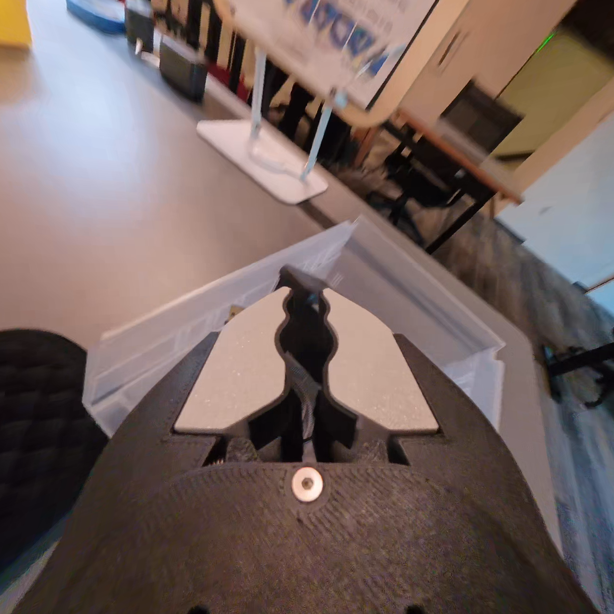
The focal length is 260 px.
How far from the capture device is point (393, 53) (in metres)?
0.313

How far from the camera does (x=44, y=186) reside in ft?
0.854

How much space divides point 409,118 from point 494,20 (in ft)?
19.272

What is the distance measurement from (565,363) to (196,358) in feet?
8.562

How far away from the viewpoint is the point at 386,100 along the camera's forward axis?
0.333 meters

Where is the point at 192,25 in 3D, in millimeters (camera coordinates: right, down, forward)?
(-855, -2091, 1915)

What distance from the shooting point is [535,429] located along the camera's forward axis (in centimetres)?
38.2

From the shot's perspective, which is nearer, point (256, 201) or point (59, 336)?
point (59, 336)

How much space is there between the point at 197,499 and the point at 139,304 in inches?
9.18

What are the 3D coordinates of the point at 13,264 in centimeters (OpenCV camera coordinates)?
(-23.9, -3.4, 20.9)

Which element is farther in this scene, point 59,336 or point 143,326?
point 59,336

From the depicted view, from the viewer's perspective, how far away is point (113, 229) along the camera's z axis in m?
0.268

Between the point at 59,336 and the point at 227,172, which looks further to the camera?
the point at 227,172

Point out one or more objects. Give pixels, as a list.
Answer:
- usb cable (302, 382)

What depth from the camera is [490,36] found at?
462.5 cm

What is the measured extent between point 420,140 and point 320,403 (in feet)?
5.618

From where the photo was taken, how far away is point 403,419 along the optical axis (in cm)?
6.6

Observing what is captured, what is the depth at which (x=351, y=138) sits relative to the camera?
2280 millimetres
